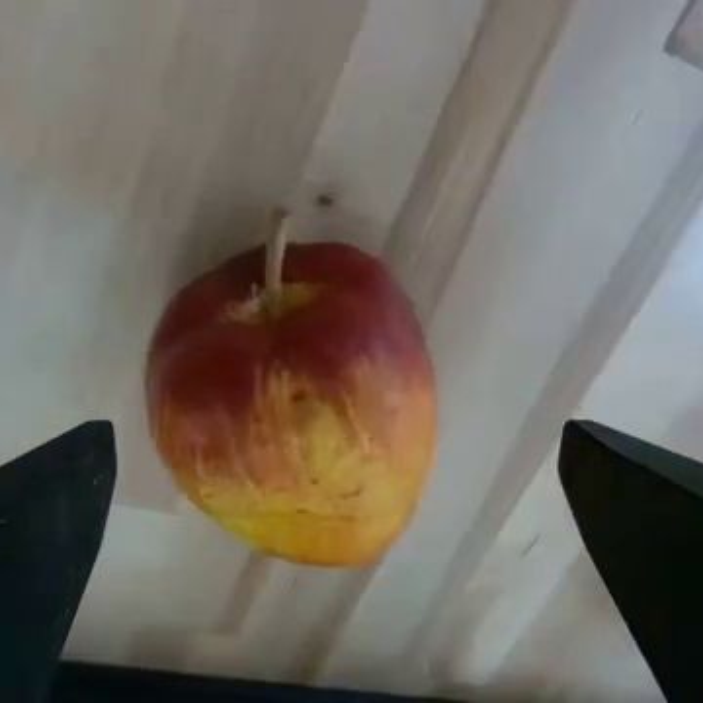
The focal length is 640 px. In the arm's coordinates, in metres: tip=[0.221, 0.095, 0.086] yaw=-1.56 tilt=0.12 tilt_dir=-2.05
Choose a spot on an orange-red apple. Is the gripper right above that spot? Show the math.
Orange-red apple: pixel (293, 399)
Going straight down, the gripper lands at: (324, 375)
Offset right in the picture ≈ -0.007 m
Offset up in the picture ≈ -0.004 m
Picture right, in the arm's axes = (cos(yaw), sin(yaw)) = (cos(-1.56), sin(-1.56)) = (0.011, -1.000)
Picture up, in the arm's axes = (-sin(yaw), cos(yaw)) = (1.000, 0.011)
Move = offset right · picture right + offset up · picture up = -0.007 · (0.011, -1.000) + (-0.004) · (1.000, 0.011) = (-0.004, 0.007) m
New position = tip + move = (0.221, 0.095) + (-0.004, 0.007) = (0.217, 0.102) m
Length of the move = √((-0.004)² + 0.007²) = 0.008 m
Lined up (within 0.02 m)? 0.008 < 0.02, so yes
